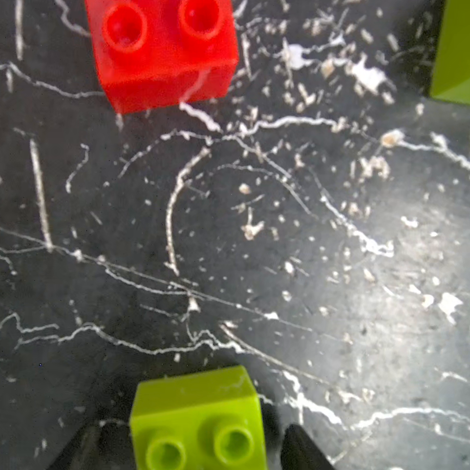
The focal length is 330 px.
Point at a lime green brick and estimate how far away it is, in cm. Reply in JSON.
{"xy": [200, 459], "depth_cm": 7.9}
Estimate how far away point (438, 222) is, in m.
0.10
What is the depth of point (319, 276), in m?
0.10
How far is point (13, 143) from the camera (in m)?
0.09
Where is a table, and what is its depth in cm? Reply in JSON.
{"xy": [242, 226], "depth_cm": 9.4}
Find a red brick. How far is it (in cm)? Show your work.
Location: (161, 38)
Endpoints: (92, 44), (233, 22)
Size in pixels = sqrt((233 - 92)^2 + (44 - 22)^2) = 143 px
Actual size: about 3.1 cm
Distance = focal length * actual size / size in pixels = 330 * 3.1 / 143 = 7.2 cm
